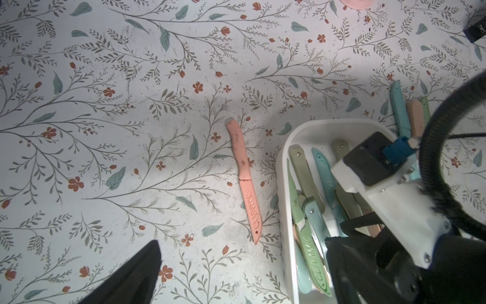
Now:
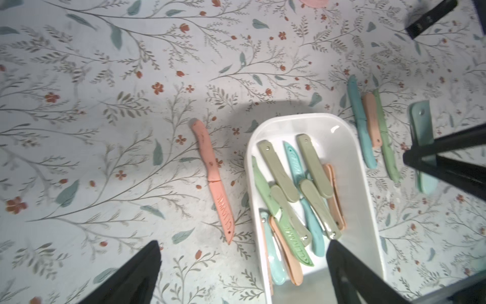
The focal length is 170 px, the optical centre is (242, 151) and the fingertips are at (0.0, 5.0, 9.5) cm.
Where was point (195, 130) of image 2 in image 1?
[229, 129]
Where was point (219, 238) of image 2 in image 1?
[246, 236]
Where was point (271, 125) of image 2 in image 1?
[308, 128]
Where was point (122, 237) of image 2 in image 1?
[158, 223]
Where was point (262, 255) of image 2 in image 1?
[292, 259]
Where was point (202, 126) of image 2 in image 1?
[237, 125]
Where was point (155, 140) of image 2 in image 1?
[192, 135]
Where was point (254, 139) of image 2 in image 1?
[290, 141]
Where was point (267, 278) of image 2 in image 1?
[296, 283]
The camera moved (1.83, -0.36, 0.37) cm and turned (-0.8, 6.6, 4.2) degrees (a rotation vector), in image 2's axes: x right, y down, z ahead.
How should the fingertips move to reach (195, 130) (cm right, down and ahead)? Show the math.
Same point in image 1: (229, 129)
Lens distortion: small, but non-square pixels can throw off triangulation
Estimated depth ~ 24.5 cm
Right of the camera ~ -6.8 cm
Down from the camera ~ -2.8 cm
Offset = (right, down, depth) - fingertips = (-6.8, -2.8, 24.5) - (0.0, 5.0, 9.5) = (-6.8, -7.8, 15.0) cm
Between the fingers? no
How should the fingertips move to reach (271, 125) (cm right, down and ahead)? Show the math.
Same point in image 1: (308, 128)
Lens distortion: small
Corrected for the turn = (308, 128) rotated by (0.8, -6.6, -4.2) degrees = (285, 123)
Parallax in x = 285 - 271 = 14 px
Pixels from centre = 285 - 242 = 43 px
Depth = (focal length * move right - pixels from centre * move ahead) / parallax = (170 * 1.83 - 43 * 0.37) / 14 = (311.1 - 15.91) / 14 = 295.19 / 14 = 21.1 cm
Right of the camera ~ 3.5 cm
Down from the camera ~ -3.1 cm
Offset = (right, down, depth) - fingertips = (3.5, -3.1, 21.1) - (0.0, 5.0, 9.5) = (3.5, -8.1, 11.6) cm
Between the fingers? no
